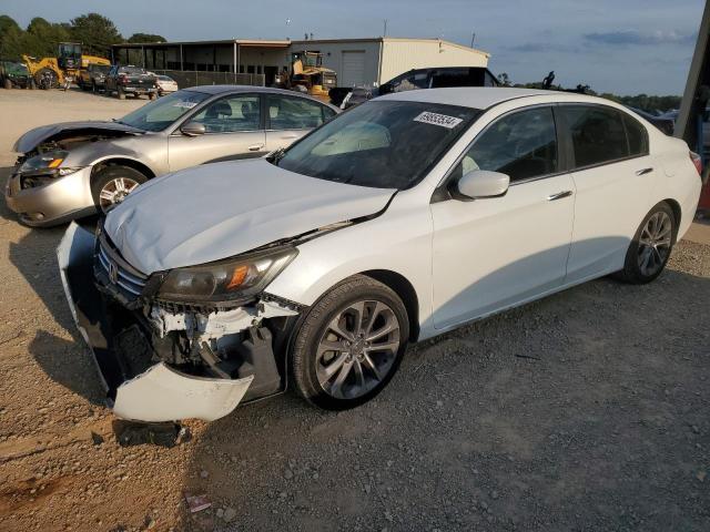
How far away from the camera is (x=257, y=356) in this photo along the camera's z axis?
2.63m

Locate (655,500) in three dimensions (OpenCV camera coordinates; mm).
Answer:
(1407, 1100, 2555)

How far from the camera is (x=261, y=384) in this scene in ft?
8.70

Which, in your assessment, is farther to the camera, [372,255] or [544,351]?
[544,351]

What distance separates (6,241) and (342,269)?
4538 mm

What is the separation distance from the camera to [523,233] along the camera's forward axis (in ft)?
11.7

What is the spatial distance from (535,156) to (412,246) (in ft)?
4.30

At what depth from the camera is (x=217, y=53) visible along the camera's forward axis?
5203 centimetres

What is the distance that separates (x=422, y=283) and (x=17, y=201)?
15.2ft

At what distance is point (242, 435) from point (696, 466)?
2348mm

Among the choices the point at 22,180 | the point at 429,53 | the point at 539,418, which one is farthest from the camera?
the point at 429,53

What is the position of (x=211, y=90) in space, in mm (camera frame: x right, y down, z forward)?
(-1768, -2164, 6703)

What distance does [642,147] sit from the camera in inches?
178

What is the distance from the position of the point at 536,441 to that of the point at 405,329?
92 centimetres

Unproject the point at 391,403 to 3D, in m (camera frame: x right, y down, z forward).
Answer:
(0.21, 0.81, 3.19)

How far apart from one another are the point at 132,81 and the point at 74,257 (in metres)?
33.0

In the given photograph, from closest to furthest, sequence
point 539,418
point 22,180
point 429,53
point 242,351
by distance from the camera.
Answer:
point 242,351 < point 539,418 < point 22,180 < point 429,53

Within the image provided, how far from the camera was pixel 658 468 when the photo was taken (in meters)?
2.76

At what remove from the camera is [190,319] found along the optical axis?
2545 millimetres

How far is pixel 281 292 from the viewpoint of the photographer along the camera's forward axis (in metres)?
2.59

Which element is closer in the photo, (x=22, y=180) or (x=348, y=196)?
(x=348, y=196)

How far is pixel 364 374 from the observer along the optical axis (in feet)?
10.3
